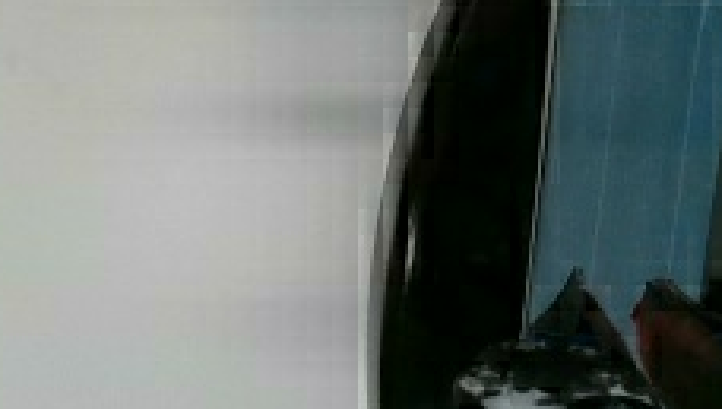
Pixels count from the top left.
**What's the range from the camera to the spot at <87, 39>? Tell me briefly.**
0.425 metres, roughly.

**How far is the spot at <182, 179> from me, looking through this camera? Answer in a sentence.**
It's about 0.436 metres away.

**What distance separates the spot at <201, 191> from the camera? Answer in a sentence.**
The depth is 0.438 metres.

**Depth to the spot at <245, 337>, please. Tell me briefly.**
Around 0.456 metres.

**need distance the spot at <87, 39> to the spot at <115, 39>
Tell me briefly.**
About 0.012 metres apart.

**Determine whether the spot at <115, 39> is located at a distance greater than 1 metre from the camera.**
no

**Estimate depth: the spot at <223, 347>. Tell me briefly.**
Close to 0.456 metres.

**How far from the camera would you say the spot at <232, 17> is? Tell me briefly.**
Estimated at 0.423 metres.

